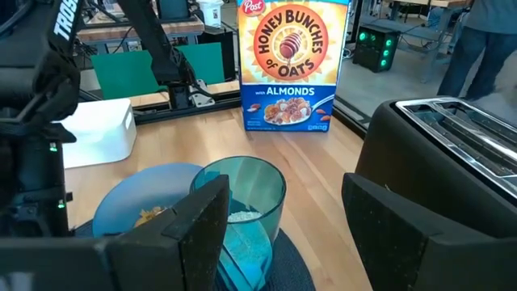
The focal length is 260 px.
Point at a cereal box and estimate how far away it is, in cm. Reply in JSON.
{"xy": [292, 65], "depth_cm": 52.8}
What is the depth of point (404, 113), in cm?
31.5
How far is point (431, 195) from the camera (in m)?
0.257
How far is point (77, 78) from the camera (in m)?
0.276
